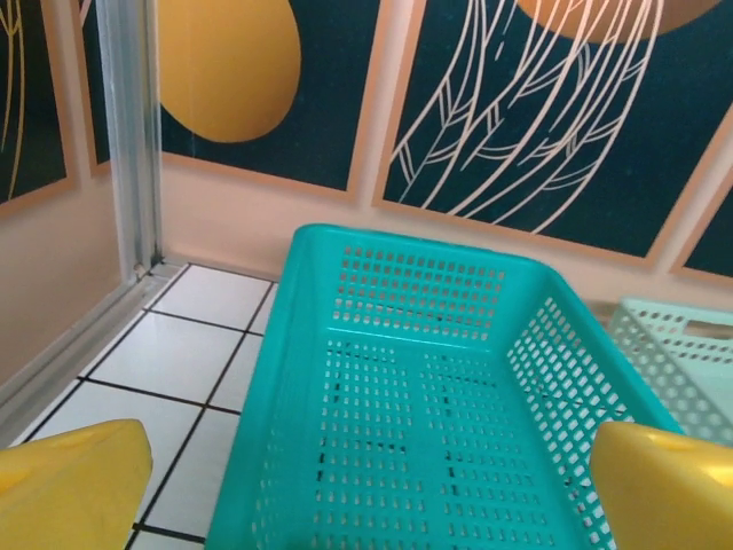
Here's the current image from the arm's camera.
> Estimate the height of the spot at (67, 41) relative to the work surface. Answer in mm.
226
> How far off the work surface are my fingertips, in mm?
207
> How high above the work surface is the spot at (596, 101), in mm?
254
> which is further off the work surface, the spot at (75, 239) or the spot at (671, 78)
spot at (671, 78)
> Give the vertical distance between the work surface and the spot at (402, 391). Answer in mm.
0
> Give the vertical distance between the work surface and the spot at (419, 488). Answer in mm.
0
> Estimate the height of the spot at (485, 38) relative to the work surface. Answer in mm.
288
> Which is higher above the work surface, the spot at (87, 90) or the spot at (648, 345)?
spot at (87, 90)
